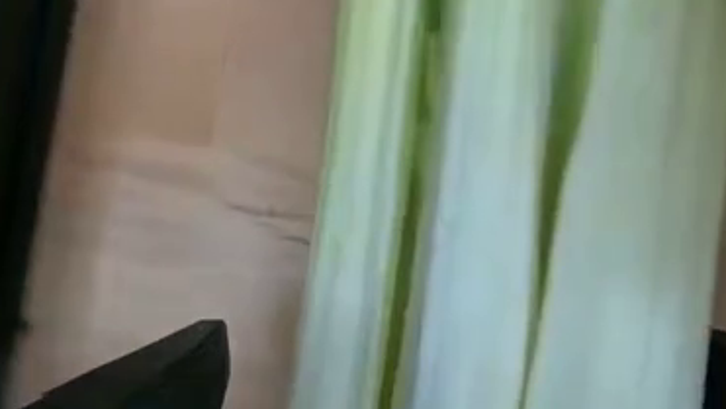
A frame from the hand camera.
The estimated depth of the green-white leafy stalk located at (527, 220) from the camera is 0.08 metres.
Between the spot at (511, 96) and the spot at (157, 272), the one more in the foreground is the spot at (511, 96).
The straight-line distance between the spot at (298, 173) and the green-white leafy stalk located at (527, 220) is 0.05 metres.
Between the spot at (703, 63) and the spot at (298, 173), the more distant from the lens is the spot at (298, 173).
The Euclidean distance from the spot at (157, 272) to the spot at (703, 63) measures 0.10 metres.
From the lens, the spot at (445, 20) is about 0.09 metres away.
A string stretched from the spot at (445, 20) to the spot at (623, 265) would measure 0.04 metres.
